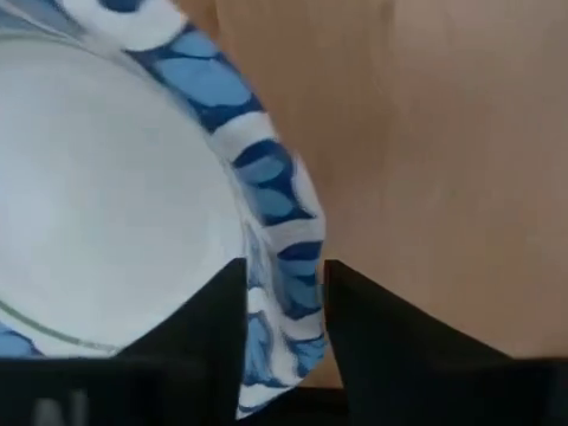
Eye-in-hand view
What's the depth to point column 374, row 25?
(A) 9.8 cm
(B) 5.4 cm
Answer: A
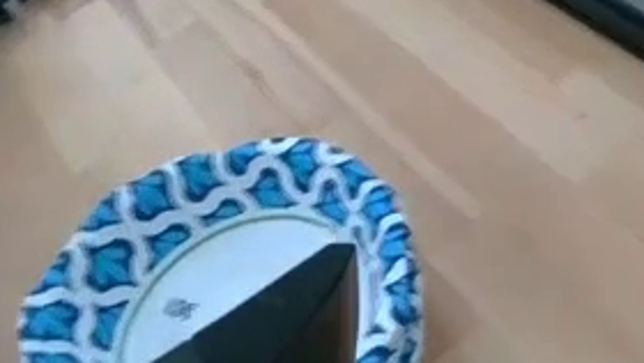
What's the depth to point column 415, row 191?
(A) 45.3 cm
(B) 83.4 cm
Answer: A
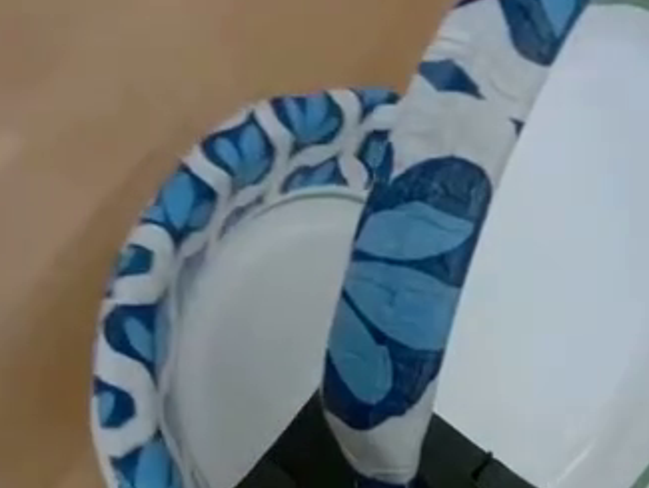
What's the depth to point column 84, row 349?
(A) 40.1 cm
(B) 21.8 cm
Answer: B
